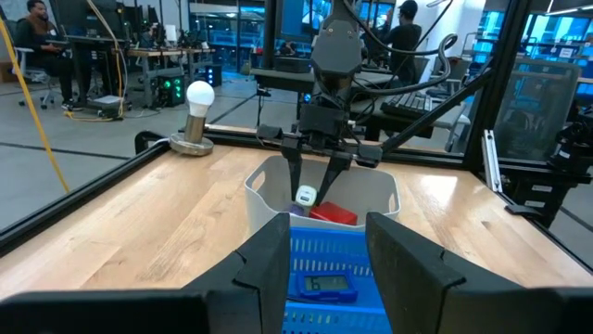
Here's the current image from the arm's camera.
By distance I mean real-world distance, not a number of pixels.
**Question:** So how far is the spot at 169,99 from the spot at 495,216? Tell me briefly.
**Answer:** 192.0 in or so.

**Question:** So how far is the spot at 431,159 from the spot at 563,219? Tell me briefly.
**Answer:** 93.9 in or so.

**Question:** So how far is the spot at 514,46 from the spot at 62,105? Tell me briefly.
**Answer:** 189.1 in or so.

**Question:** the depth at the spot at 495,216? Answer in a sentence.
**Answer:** The camera is 20.3 in from the spot at 495,216.

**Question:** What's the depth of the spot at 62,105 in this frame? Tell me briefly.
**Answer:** About 151.4 in.

